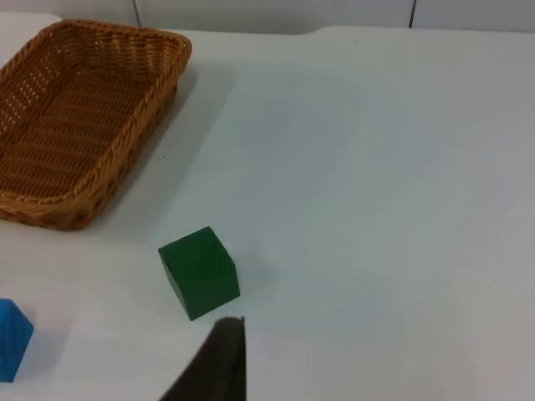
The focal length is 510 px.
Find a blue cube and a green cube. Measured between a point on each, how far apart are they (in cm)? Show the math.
Blue cube: at (12, 337), depth ≈ 40.3 cm
Green cube: at (198, 272), depth ≈ 40.7 cm
Offset across the image ≈ 15.3 cm
Depth offset = 40.7 - 40.3 = 0.4 cm
Total distance = sqrt(offset across the image^2 + depth offset^2) = sqrt(15.3^2 + 0.4^2) = 15.3 cm
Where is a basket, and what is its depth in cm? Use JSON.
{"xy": [84, 116], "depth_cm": 59.7}
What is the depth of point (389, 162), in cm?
54.3
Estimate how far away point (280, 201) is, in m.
0.52
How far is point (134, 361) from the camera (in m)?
0.41
